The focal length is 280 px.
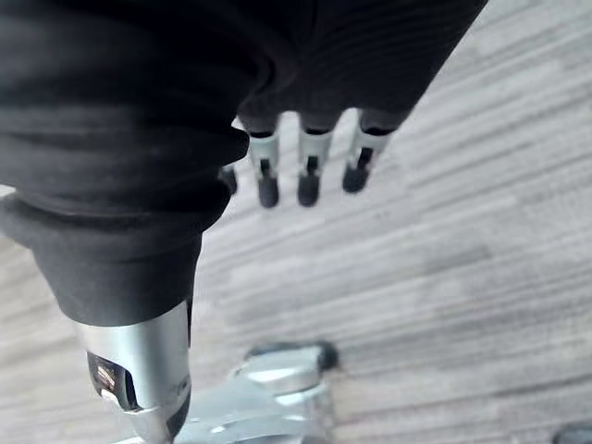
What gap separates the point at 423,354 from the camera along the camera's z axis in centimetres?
47.1

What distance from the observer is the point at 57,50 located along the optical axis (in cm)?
3.8

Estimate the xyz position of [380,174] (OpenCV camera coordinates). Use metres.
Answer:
(0.179, -0.111, 0.551)

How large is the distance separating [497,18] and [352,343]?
0.670m

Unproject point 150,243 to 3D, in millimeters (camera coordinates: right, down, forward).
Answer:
(-31, 3, 61)

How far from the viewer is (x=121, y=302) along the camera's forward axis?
0.230 ft

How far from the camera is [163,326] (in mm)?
78

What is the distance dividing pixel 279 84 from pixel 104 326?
0.257 ft

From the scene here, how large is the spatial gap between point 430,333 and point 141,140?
21.14 inches

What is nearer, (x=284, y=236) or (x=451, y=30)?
(x=451, y=30)

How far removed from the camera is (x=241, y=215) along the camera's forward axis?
0.636m

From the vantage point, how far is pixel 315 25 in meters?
0.060

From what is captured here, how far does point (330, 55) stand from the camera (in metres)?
0.067

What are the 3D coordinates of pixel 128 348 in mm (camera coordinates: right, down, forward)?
(-45, 33, 77)

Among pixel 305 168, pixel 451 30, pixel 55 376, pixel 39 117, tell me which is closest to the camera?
pixel 39 117

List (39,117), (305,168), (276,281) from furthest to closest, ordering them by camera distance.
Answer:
(276,281) → (305,168) → (39,117)

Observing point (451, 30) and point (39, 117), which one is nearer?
point (39, 117)

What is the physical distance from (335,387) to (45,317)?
0.851 m

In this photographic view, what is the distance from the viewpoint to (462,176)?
1.641 ft

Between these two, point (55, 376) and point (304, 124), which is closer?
point (304, 124)

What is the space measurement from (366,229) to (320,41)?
49.9cm

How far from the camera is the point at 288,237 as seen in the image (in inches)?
23.05

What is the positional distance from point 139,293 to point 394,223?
1.683 feet
